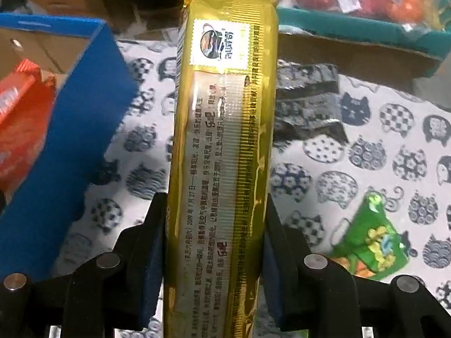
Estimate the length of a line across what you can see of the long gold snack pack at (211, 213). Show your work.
Physical span ~ 3.0 cm
Endpoints: (167, 211), (264, 217)
Span in pixels = sqrt((264 - 167)**2 + (217 - 211)**2) = 97 px
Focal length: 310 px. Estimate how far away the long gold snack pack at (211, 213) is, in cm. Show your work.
Distance from the camera = focal length * physical span / span in pixels = 310 * 3.0 / 97 = 9.6 cm
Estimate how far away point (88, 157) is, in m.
0.291
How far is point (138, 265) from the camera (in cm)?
7.7
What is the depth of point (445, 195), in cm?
26.0
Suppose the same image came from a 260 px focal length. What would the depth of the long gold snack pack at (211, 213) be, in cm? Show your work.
Distance from the camera = focal length * physical span / span in pixels = 260 * 3.0 / 97 = 8.0 cm
